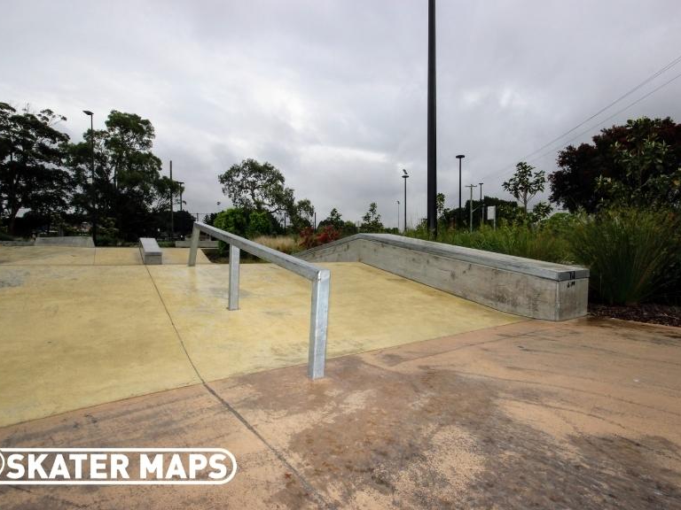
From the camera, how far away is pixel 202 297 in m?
4.48

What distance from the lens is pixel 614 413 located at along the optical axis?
1865 millimetres

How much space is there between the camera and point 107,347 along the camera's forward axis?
2.88 m

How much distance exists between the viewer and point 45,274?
508cm

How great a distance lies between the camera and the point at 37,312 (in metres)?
3.64

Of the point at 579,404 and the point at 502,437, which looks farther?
the point at 579,404

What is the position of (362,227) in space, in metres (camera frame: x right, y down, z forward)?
(1.19, -1.48, 19.62)

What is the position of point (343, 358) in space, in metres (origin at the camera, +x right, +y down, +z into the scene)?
(0.03, 0.79, 2.80)

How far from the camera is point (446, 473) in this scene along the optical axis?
143cm

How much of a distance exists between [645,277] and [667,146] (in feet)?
15.4

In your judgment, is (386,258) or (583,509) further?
(386,258)

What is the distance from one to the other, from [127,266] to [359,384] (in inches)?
203

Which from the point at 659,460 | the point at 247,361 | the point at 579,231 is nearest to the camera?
the point at 659,460

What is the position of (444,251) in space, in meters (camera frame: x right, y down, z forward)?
(1.55, -0.04, 5.38)

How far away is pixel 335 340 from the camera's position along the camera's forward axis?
3.22 meters

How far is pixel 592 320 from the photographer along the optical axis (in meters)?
3.97

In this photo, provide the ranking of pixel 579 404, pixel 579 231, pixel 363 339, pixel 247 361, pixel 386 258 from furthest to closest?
pixel 386 258 > pixel 579 231 > pixel 363 339 > pixel 247 361 > pixel 579 404

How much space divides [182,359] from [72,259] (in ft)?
25.5

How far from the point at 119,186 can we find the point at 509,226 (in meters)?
29.3

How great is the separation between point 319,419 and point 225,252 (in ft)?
38.1

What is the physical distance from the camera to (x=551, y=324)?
3849 millimetres

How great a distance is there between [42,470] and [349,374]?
1557 millimetres

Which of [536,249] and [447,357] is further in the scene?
[536,249]
